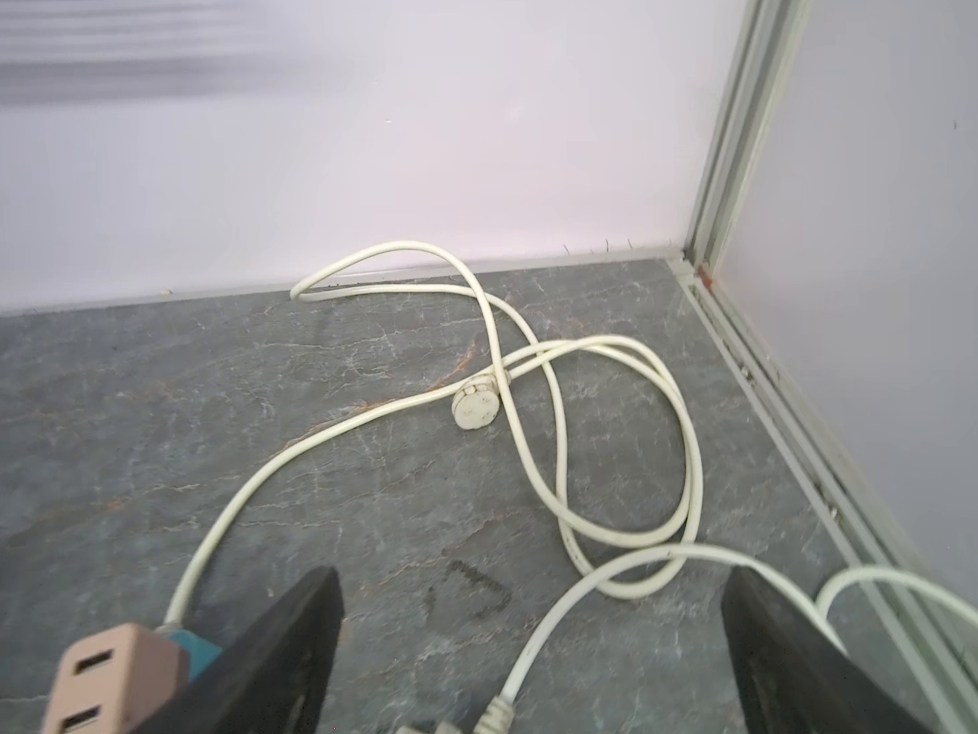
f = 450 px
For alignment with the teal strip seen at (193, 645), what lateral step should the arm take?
About 0.162 m left.

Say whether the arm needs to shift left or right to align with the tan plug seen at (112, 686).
I'd say left.

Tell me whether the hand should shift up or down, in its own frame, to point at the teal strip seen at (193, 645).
It's down in the gripper's frame.

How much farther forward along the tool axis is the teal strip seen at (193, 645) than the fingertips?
0.072 m in the pointing direction.

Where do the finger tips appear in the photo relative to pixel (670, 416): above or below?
The finger tips appear below pixel (670, 416) in the photo.

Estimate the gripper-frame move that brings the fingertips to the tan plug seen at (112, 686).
Move the gripper 0.155 m left, 0.098 m down and 0.036 m forward.

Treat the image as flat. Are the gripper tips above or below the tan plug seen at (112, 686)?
In the image, the gripper tips are above the tan plug seen at (112, 686).

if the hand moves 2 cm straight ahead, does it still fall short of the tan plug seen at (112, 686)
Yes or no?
yes

